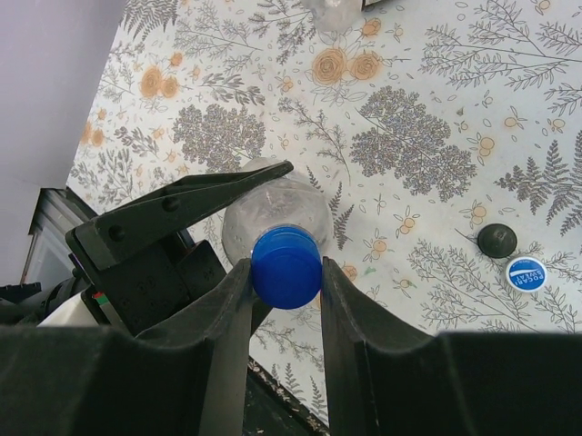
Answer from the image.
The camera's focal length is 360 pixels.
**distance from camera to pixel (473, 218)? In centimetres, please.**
31.5 centimetres

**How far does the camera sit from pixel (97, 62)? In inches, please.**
23.8 inches

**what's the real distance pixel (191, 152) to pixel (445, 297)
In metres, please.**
0.352 metres

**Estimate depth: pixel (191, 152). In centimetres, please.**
47.6 centimetres

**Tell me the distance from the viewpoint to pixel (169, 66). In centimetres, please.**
49.7 centimetres

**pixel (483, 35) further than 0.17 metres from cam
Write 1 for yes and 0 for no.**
1

